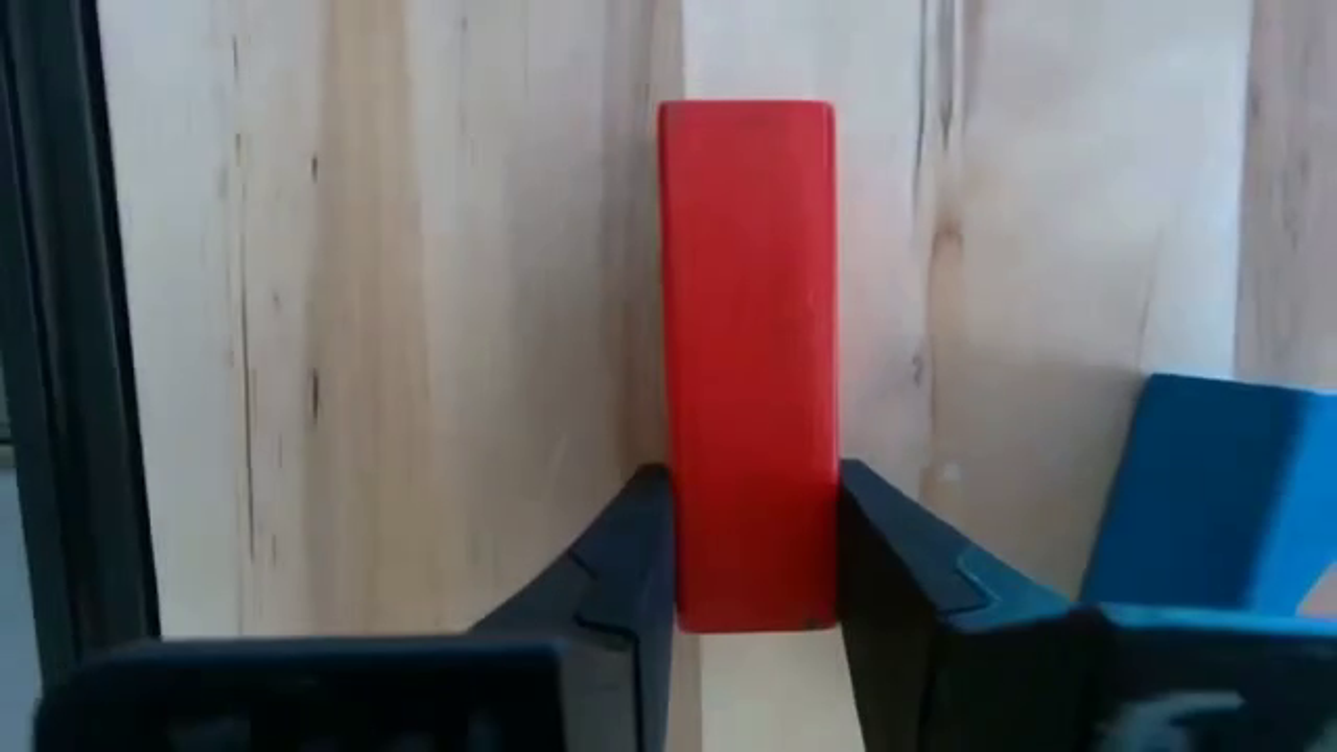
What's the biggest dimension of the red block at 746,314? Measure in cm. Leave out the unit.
7.1

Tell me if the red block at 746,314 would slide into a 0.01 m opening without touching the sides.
no

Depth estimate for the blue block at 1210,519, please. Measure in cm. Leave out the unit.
9.2

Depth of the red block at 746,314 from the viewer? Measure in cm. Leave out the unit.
9.0

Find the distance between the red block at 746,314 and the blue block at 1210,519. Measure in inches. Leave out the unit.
2.8

